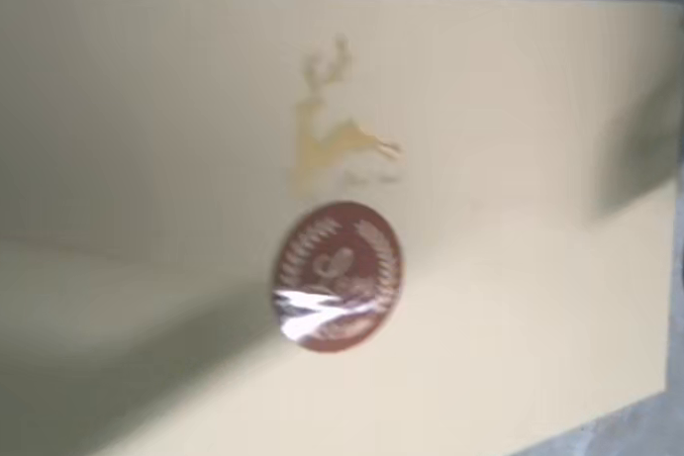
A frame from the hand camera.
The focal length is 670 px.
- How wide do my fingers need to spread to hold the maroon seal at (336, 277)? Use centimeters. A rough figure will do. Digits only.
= 3
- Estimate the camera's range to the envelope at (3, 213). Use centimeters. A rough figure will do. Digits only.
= 11
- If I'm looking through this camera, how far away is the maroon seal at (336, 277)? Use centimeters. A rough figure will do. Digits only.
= 14
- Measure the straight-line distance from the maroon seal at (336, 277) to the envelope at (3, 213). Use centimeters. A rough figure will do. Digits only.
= 6
